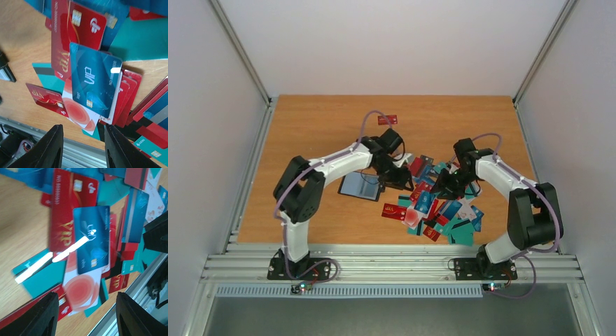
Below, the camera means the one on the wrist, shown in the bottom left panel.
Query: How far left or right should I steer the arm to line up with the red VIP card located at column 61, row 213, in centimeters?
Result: Left by 2.8 cm.
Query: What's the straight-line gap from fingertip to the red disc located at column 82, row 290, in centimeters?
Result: Approximately 10.4 cm.
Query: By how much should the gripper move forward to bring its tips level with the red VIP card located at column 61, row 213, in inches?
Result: Approximately 3.0 in.
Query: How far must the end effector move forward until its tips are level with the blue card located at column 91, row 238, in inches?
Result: Approximately 3.7 in.
